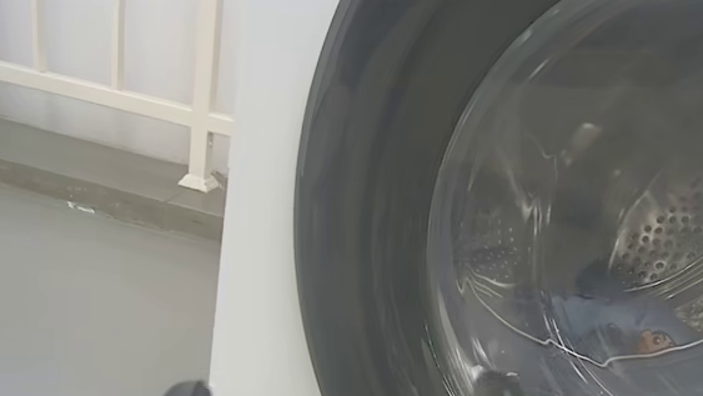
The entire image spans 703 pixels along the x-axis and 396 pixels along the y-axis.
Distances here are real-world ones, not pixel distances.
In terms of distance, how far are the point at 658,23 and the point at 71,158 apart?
131.4 centimetres

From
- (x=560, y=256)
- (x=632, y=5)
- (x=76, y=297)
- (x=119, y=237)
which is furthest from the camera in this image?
(x=119, y=237)

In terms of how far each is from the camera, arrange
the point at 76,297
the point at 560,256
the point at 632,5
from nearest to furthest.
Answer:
1. the point at 632,5
2. the point at 560,256
3. the point at 76,297

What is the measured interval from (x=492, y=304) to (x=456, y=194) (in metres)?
0.096

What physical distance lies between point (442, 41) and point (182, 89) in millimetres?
1085

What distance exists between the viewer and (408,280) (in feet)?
1.452

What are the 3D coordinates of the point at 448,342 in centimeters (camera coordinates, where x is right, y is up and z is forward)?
(7.6, -11.2, 46.0)

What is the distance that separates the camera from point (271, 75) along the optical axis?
436mm

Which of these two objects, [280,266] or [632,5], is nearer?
[632,5]

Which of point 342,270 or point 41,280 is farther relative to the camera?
point 41,280

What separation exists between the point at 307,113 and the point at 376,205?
0.076m

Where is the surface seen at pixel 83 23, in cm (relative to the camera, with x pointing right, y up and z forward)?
(-56.2, 36.0, 137.5)

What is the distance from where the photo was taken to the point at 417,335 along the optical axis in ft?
1.464

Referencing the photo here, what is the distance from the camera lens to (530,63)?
0.410 m

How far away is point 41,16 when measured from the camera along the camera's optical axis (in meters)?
1.387

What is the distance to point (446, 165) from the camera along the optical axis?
17.11 inches

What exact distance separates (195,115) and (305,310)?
1.028 meters

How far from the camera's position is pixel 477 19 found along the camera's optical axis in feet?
1.268

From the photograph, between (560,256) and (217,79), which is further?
(217,79)

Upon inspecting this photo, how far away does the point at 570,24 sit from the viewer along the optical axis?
39.5cm

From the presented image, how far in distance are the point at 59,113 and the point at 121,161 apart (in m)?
0.201

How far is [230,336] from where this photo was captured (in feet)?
1.625

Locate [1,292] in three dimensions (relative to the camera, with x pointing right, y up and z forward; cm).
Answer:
(-59.6, -16.0, 102.9)
